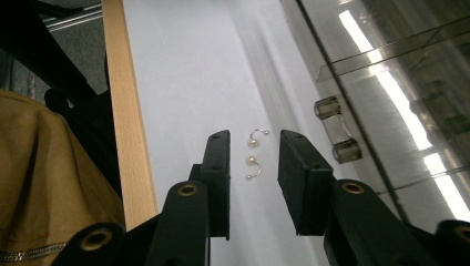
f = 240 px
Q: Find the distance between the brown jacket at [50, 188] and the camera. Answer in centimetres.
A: 20.8 cm
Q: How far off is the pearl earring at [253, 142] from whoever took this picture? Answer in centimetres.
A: 17.2 cm
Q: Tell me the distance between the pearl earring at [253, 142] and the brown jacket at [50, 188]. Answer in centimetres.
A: 18.2 cm
